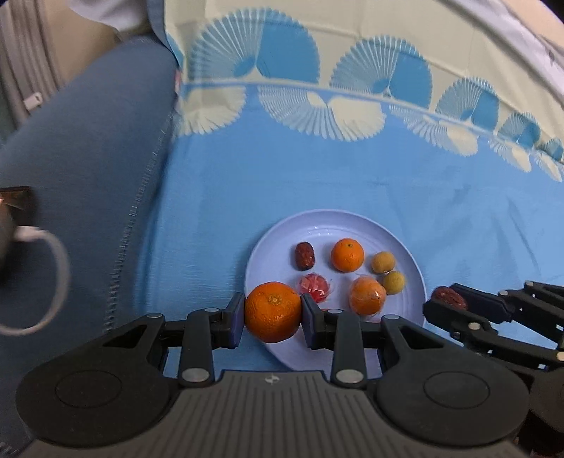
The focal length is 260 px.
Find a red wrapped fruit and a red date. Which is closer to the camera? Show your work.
Red wrapped fruit: at (315, 283), depth ≈ 25.1 cm
Red date: at (304, 255), depth ≈ 28.2 cm
Compare the depths: 25.1 < 28.2
Closer: red wrapped fruit
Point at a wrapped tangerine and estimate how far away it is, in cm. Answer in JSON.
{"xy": [366, 295], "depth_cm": 24.1}
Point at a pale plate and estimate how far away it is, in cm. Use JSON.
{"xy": [405, 254], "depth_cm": 28.6}
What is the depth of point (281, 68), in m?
0.458
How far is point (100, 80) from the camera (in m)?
0.263
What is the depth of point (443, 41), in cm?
40.1
